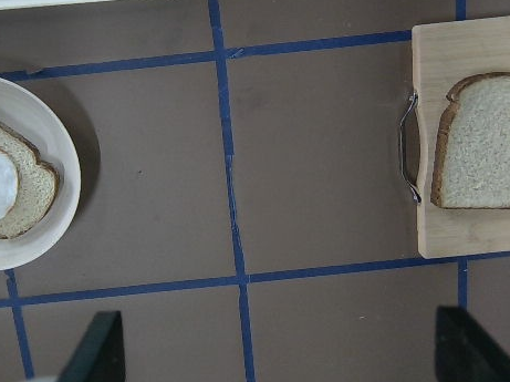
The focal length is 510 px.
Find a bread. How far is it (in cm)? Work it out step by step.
Pixel: (495, 123)
Opposite edges: (489, 207), (492, 73)
Span in pixels = √((492 − 489)² + (207 − 73)²) = 134 px
Real span ≈ 13.3 cm
Distance from the camera = focal length × real span / span in pixels = 510 × 13.3 / 134 = 50.6 cm
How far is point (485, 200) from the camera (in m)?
0.508
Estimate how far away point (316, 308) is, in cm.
55.5
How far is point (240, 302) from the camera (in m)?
0.553
